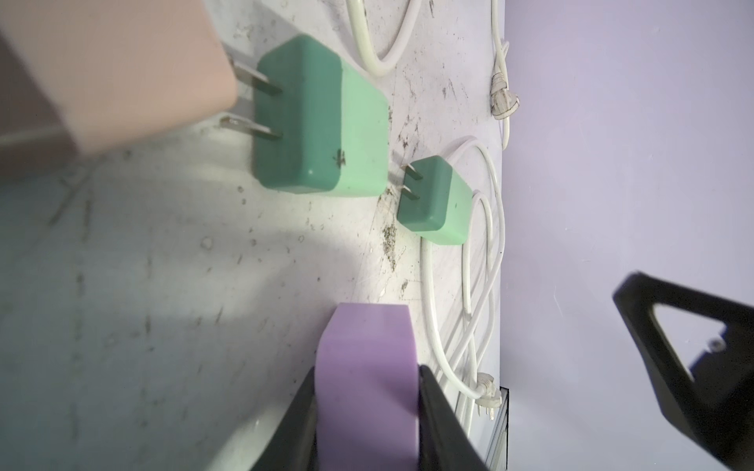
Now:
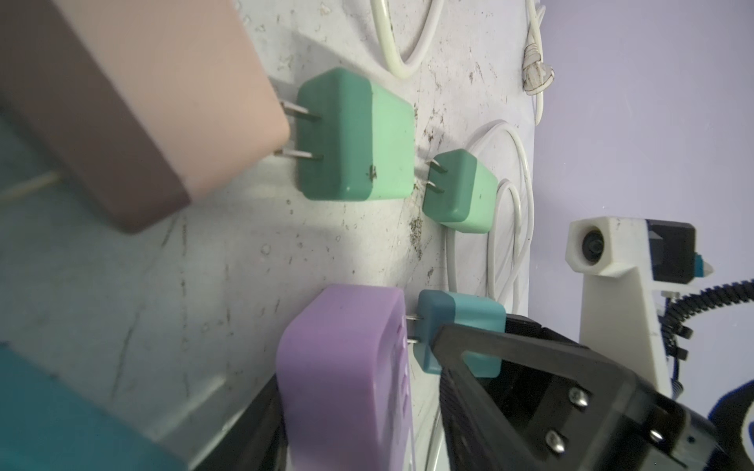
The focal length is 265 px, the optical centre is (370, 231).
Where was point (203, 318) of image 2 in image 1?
[108, 327]
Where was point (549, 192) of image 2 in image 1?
[517, 213]
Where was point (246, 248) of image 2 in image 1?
[180, 239]
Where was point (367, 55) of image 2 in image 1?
[340, 46]
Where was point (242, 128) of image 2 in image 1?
[167, 68]
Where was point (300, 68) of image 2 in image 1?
[261, 42]
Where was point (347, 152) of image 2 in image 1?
[311, 128]
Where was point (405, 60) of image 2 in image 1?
[381, 58]
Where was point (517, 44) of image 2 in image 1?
[485, 72]
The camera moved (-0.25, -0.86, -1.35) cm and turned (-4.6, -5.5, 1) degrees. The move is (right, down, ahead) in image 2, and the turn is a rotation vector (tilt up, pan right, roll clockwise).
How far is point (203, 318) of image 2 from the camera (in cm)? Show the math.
Same point in image 1: (108, 327)
Lens distortion: small
Corrected for the turn = (108, 327) rotated by (4.6, 5.5, -1) degrees = (161, 301)
Shift in x = 161 − 203 = -42 px
Pixels from centre = 161 − 370 = -209 px
Depth = (focal length × move right − pixels from centre × move ahead) / shift = (265 × (-0.25) − (-209) × (-1.35)) / (-42) = (-66.25 − 282.15) / (-42) = -348.4 / (-42) = 8.3 cm
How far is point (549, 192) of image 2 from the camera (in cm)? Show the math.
Same point in image 1: (517, 213)
Lens distortion: small
Corrected for the turn = (517, 213) rotated by (4.6, 5.5, -1) degrees = (553, 187)
Shift in y = 187 − 192 = -5 px, too small to triangulate
Depth by eye ≈ 46.5 cm
